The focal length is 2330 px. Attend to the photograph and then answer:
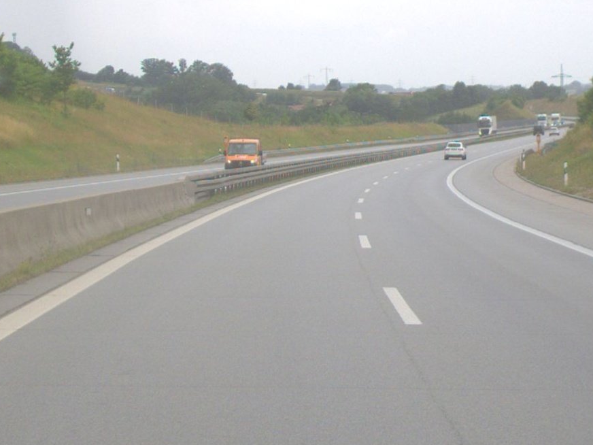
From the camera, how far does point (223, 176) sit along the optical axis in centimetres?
7125

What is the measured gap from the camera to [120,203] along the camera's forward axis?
141 feet

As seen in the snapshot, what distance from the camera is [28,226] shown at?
3025 centimetres

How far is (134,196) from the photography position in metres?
45.6

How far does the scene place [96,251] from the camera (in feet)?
113

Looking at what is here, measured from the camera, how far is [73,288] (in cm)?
2590
